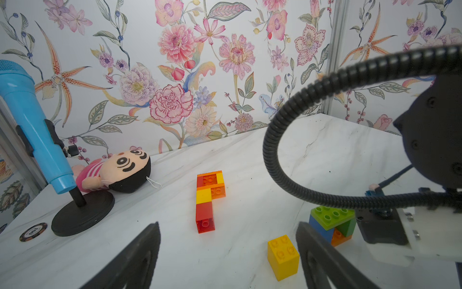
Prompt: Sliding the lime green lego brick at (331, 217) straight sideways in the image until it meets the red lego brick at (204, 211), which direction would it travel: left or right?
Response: Left

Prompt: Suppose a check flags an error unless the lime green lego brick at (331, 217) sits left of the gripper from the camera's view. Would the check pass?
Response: No

